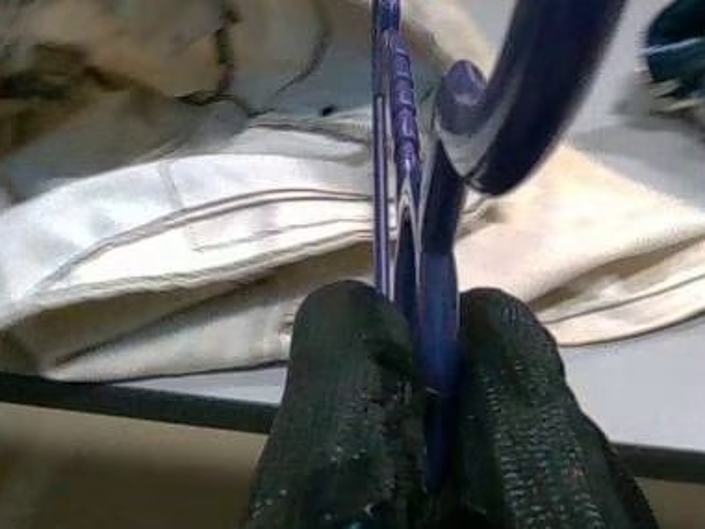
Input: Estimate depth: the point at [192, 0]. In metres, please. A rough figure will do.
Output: Approx. 0.33 metres
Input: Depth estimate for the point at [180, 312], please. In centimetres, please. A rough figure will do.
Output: Approx. 28 centimetres
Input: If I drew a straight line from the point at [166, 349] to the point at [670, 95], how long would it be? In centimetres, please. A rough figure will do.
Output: Approx. 35 centimetres
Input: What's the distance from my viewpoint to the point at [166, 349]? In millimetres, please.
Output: Approx. 277 millimetres
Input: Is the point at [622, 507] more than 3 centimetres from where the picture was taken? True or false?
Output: True
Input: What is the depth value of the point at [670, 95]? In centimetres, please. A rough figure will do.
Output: Approx. 46 centimetres
